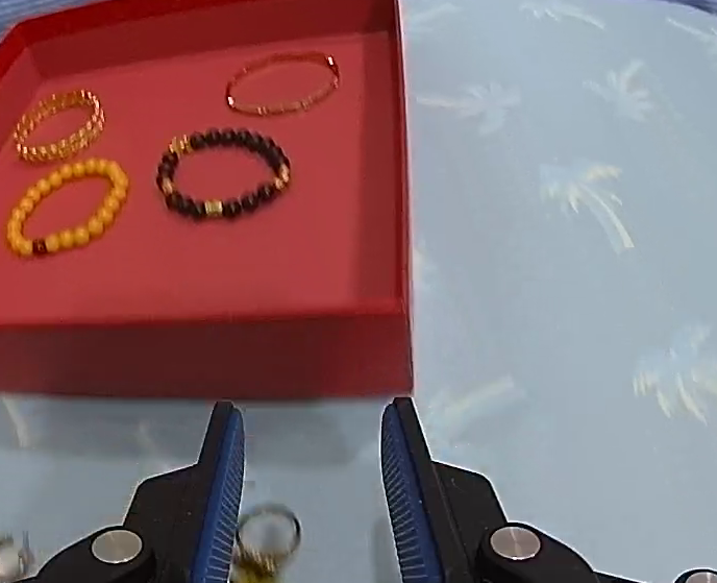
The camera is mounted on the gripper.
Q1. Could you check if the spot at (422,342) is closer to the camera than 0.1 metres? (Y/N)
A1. N

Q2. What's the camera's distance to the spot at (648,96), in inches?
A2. Approximately 11.7 inches

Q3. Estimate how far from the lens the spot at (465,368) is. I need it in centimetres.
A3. Approximately 21.8 centimetres

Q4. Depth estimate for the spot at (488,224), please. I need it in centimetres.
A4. Approximately 25.7 centimetres

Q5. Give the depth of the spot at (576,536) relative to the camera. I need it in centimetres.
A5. Approximately 17.8 centimetres

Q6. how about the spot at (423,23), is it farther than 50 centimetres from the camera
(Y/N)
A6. N

